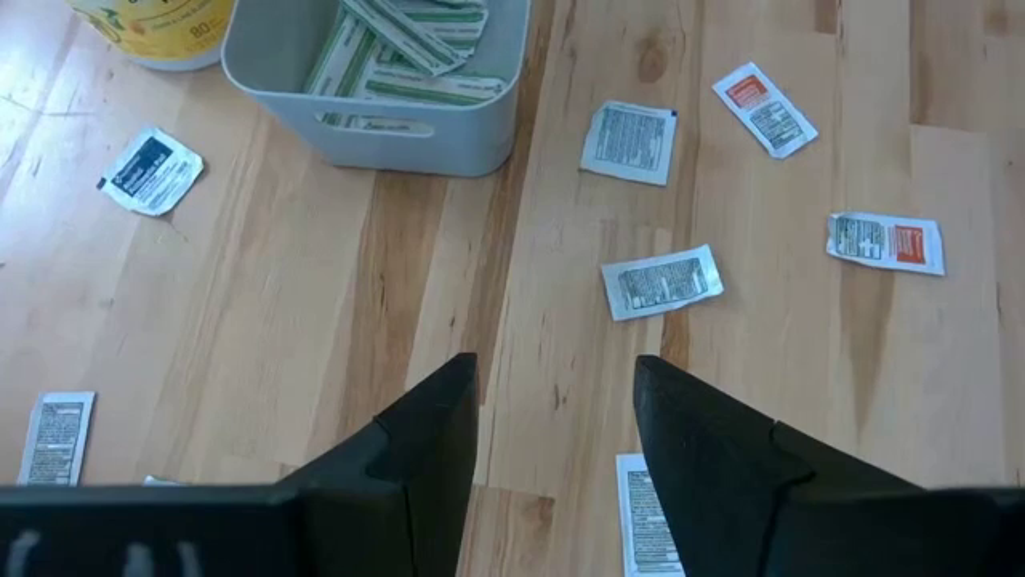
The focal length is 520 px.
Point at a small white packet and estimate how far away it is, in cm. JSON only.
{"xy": [881, 241], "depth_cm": 28.7}
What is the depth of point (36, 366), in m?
0.286
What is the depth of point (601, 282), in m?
0.287
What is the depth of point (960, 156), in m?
0.298
